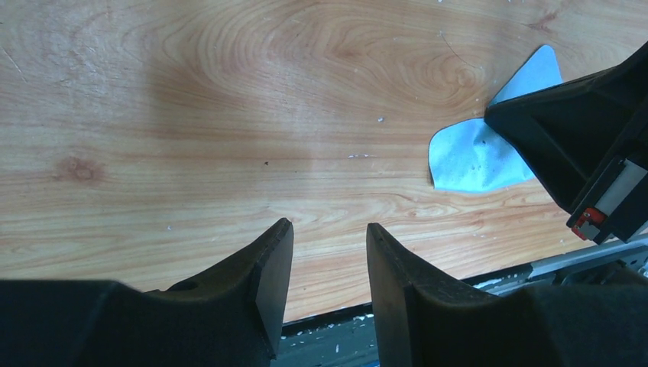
What is the distance between the camera and the spot at (426, 50)? Report lengths in centimeters. Answer: 17.7 centimetres
Compute the depth of the spot at (104, 177) in camera coordinates. Report lengths in centimeters. Answer: 13.9 centimetres
Find the distance between the spot at (363, 339) and the camera. Report lengths in centimeters. Answer: 26.7 centimetres
Would you say the spot at (629, 209) or the spot at (393, 38) is farther from the camera? Answer: the spot at (393, 38)
